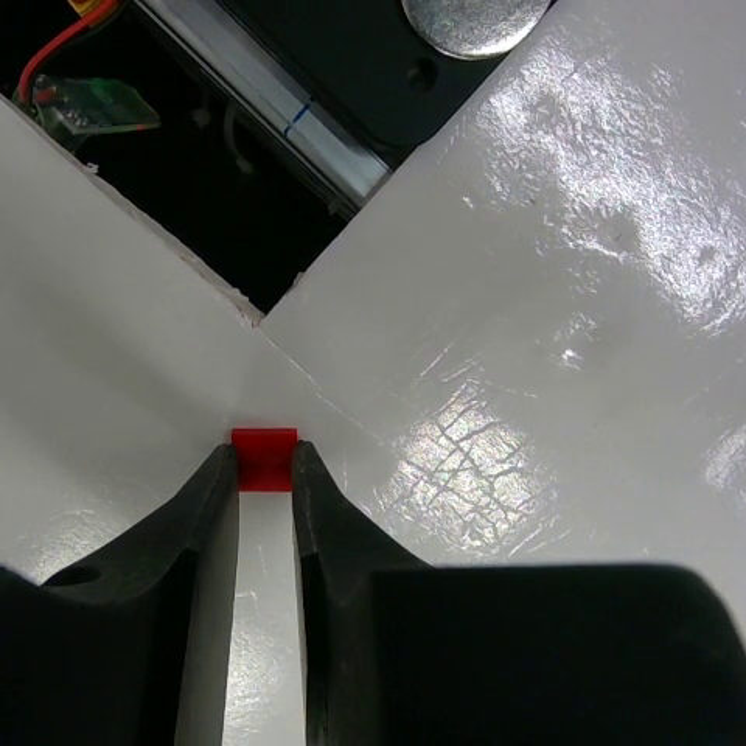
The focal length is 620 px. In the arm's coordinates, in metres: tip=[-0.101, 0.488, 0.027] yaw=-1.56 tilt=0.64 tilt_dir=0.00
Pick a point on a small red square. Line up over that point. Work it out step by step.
Small red square: at (263, 449)
Spot straight below the gripper: (267, 455)
Error right in the picture: about -0.002 m
Error up in the picture: about 0.001 m
Picture right, in the arm's axes = (cos(yaw), sin(yaw)) = (cos(-1.56), sin(-1.56)) = (0.011, -1.000)
Picture up, in the arm's axes = (-sin(yaw), cos(yaw)) = (1.000, 0.011)
Move = error right * picture right + error up * picture up = -0.002 * (0.011, -1.000) + 0.001 * (1.000, 0.011) = (0.001, 0.002) m
New position = tip + move = (-0.101, 0.488) + (0.001, 0.002) = (-0.100, 0.490) m
Distance to move = sqrt(0.001^2 + 0.002^2) = 0.002 m
Lined up to begin with (within 0.02 m)? 0.002 < 0.02, so yes
